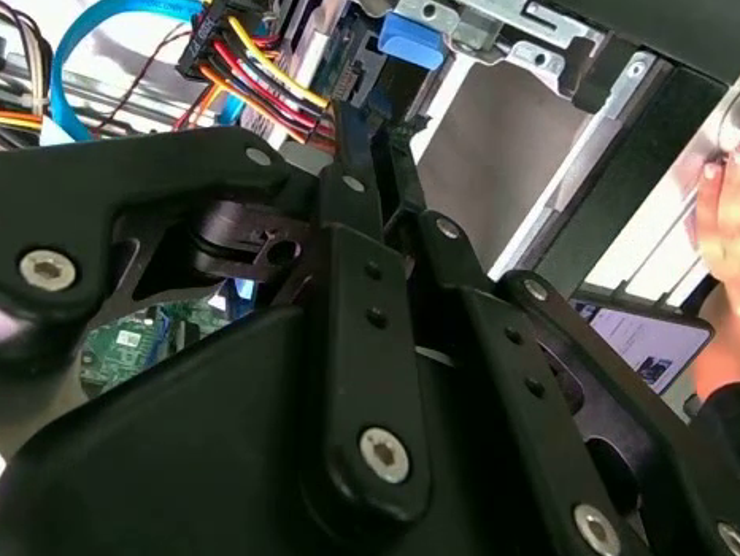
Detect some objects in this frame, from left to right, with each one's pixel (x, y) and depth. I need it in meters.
green circuit board: [113, 353], 0.395 m
blue flat cable: [231, 113], 0.260 m
black tablet: [658, 345], 0.469 m

